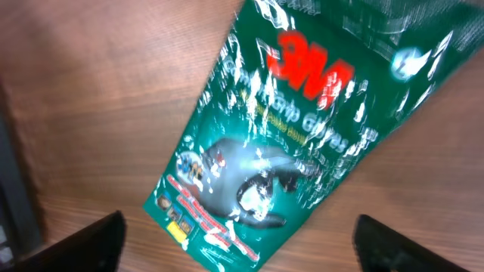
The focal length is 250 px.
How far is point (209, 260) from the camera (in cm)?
24.4
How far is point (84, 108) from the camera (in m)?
0.298
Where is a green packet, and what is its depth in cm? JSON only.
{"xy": [331, 66], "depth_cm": 16.4}
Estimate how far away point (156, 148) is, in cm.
26.4
